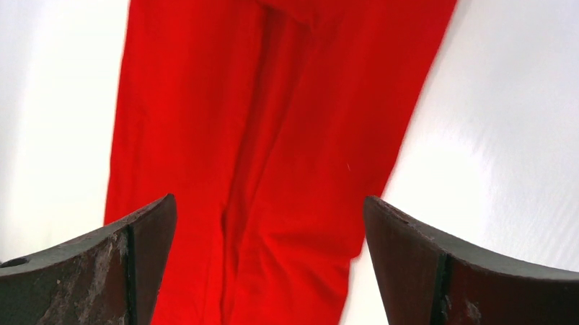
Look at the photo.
whats the distance gripper tips -> the red cloth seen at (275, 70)
Answer: approx. 11.9 cm
